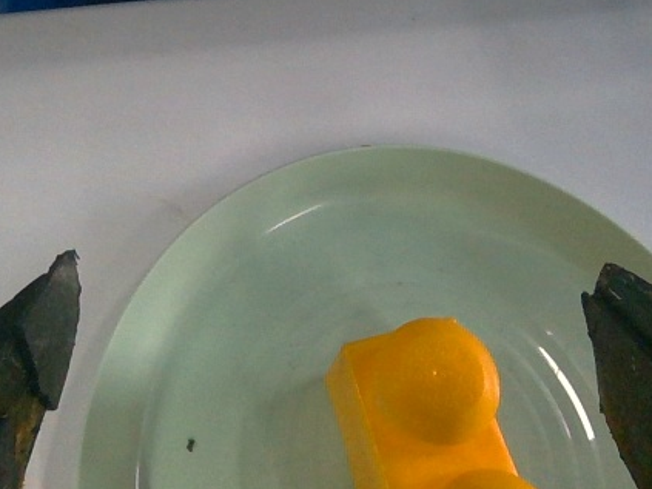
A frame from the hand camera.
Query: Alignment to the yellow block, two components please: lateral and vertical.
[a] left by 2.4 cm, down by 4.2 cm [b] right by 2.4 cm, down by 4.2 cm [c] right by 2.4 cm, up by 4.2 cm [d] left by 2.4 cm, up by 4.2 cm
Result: [b] right by 2.4 cm, down by 4.2 cm
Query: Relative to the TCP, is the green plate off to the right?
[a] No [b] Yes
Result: [a] No
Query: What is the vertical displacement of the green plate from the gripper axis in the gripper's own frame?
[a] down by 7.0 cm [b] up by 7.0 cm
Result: [a] down by 7.0 cm
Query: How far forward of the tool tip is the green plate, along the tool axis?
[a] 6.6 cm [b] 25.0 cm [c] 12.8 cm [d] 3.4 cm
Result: [a] 6.6 cm
